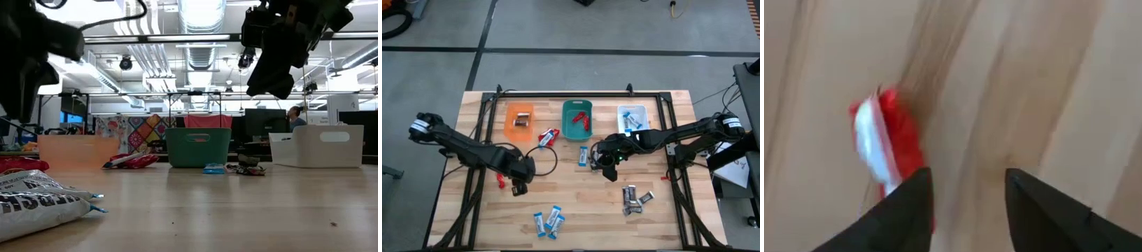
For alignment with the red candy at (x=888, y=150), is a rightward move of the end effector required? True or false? False
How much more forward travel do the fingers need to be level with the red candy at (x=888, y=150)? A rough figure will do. Approximately 5 cm
